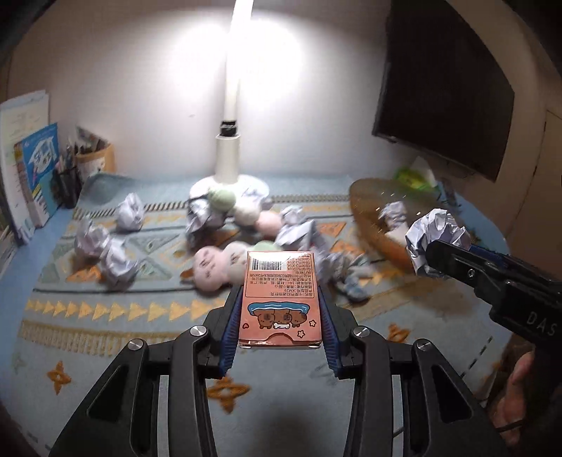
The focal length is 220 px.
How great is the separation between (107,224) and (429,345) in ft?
1.450

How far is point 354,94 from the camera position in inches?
16.87

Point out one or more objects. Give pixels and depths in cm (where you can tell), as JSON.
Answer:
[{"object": "dark monitor", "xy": [443, 84]}, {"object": "golden wire basket", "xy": [372, 197]}, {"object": "small orange box", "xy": [280, 299], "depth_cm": 10.3}, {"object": "patterned mat", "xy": [105, 316], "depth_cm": 17.4}]

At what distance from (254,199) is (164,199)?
7.91 inches

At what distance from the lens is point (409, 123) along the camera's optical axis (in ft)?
1.290

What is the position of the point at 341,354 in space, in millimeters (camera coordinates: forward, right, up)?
(68, 23, -43)

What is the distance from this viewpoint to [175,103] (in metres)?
0.352

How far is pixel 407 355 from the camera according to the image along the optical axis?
62 mm

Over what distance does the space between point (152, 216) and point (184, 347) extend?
13.27 inches

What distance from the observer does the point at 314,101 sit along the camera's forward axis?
1.396 ft

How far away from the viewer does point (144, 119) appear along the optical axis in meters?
0.347

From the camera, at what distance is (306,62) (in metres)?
0.360

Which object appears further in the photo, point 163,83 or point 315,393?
point 163,83

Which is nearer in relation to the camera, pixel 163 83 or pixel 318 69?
pixel 163 83

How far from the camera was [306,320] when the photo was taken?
98mm

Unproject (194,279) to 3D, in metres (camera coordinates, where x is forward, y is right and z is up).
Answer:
(0.230, -0.097, -0.051)

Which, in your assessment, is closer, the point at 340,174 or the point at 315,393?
the point at 315,393

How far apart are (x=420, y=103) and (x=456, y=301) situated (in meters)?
0.438
